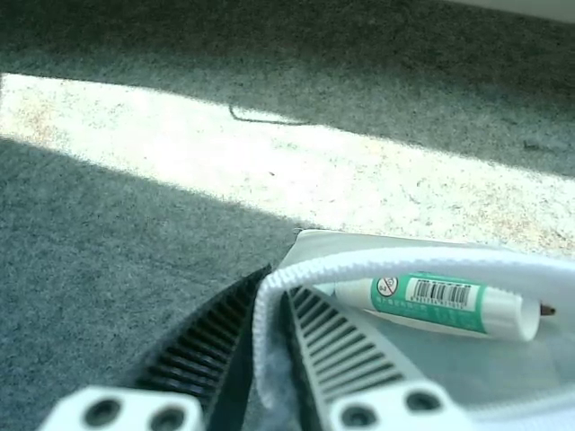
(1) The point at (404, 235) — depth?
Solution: About 0.297 meters.
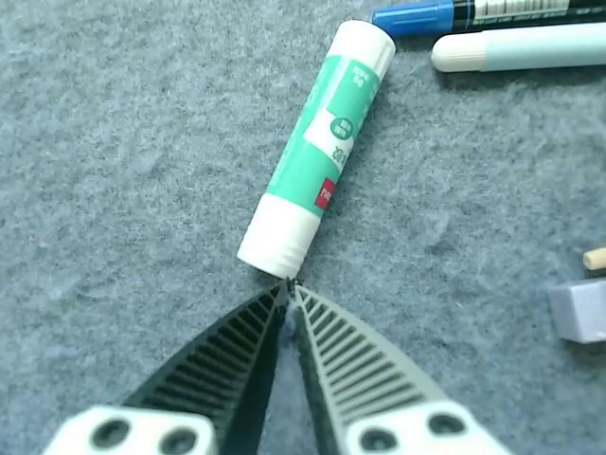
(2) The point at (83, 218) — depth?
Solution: About 0.154 meters.
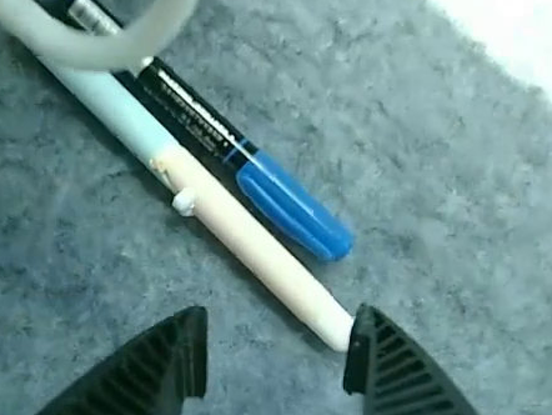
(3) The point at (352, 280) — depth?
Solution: About 0.177 meters.
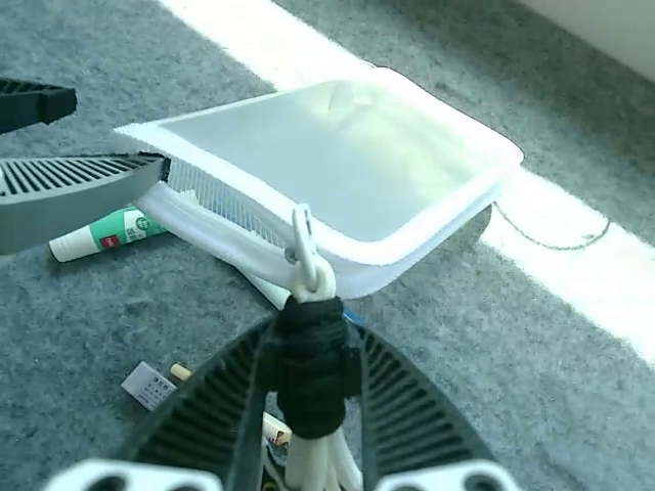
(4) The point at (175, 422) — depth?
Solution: About 0.086 meters.
